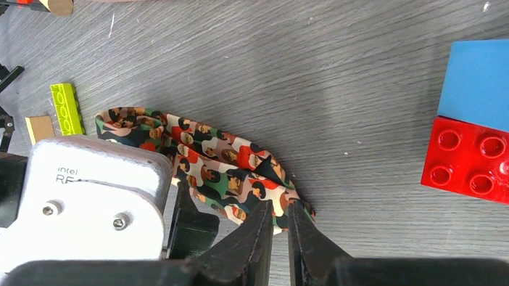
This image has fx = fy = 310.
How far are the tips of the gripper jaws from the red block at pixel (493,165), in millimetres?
94 mm
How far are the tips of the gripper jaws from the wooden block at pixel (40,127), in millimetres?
426 mm
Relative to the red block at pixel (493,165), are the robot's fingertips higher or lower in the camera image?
lower
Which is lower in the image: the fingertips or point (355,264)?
point (355,264)
